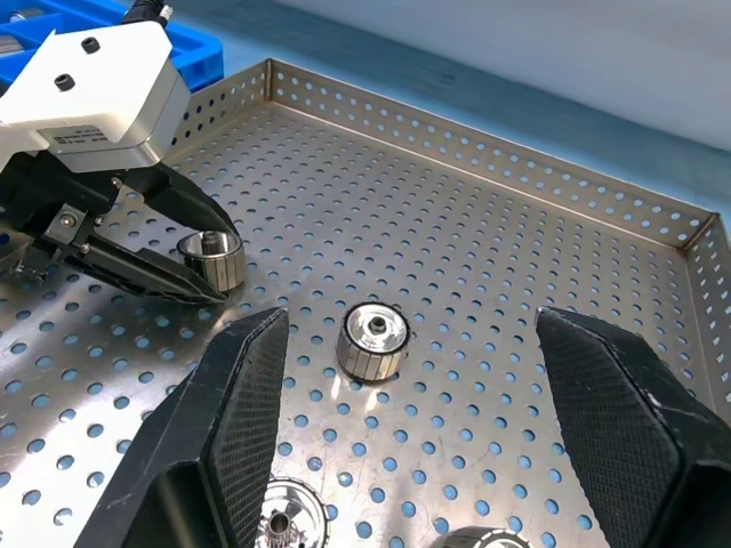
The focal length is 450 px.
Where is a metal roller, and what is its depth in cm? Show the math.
Location: (374, 331)
Edges: (361, 379), (383, 303)
Apparent span = √((383 - 361)² + (379 - 303)²) = 79 px
True span ≈ 4.0 cm
Distance from the camera = focal length × true span / apparent span = 450 × 4.0 / 79 = 22.8 cm
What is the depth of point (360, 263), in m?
0.294
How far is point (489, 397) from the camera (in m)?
0.238
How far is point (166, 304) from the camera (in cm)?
24.5
